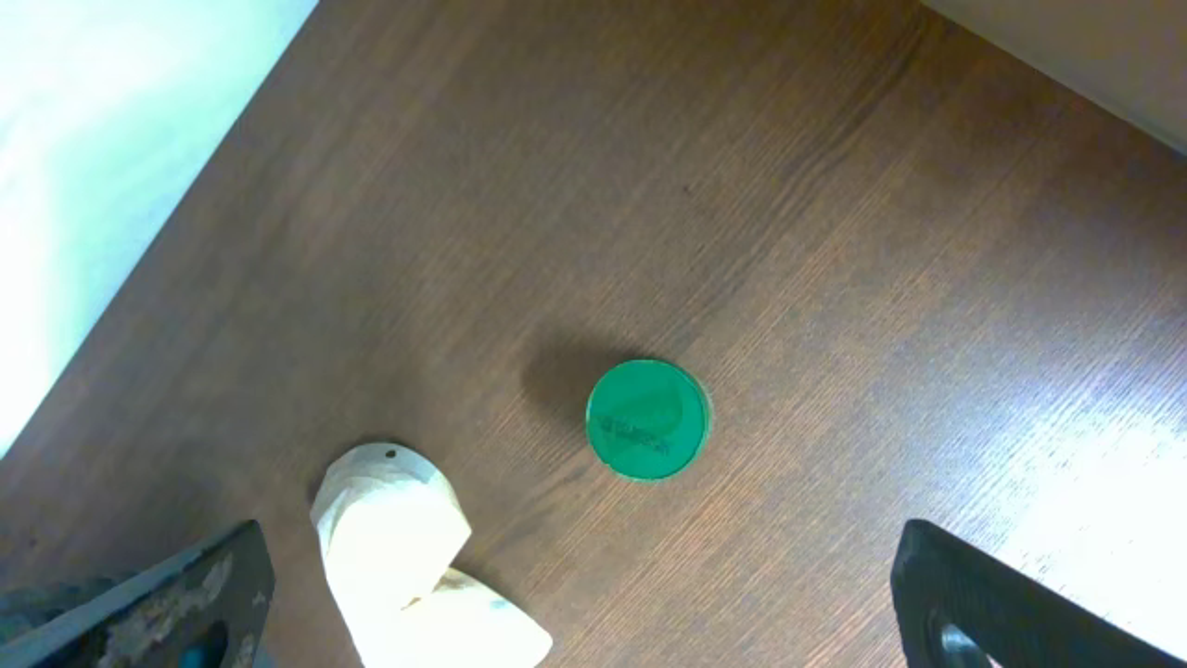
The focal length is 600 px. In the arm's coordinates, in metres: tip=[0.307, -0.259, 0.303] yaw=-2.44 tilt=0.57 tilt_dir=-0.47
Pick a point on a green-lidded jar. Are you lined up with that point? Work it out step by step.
Green-lidded jar: at (650, 409)
Spot straight below the gripper: (695, 438)
Offset right in the picture ~ -0.024 m
Offset up in the picture ~ 0.015 m
Picture right, in the arm's axes = (cos(yaw), sin(yaw)) = (cos(-2.44), sin(-2.44)) = (-0.764, -0.645)
Picture up, in the arm's axes = (-sin(yaw), cos(yaw)) = (0.645, -0.764)
Move = offset right * picture right + offset up * picture up = -0.024 * (-0.764, -0.645) + 0.015 * (0.645, -0.764) = (0.028, 0.004) m
New position = tip + move = (0.307, -0.259) + (0.028, 0.004) = (0.335, -0.255) m
Length of the move = sqrt(0.028**2 + 0.004**2) = 0.028 m
Lined up (within 0.02 m)? 0.028 >= 0.02, so no
